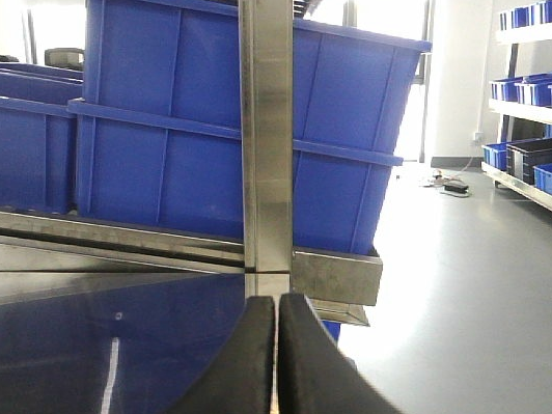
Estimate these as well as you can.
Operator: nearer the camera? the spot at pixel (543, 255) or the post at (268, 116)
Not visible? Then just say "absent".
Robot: The post at (268, 116).
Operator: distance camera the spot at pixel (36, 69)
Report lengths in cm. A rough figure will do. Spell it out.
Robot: One hundred three centimetres.
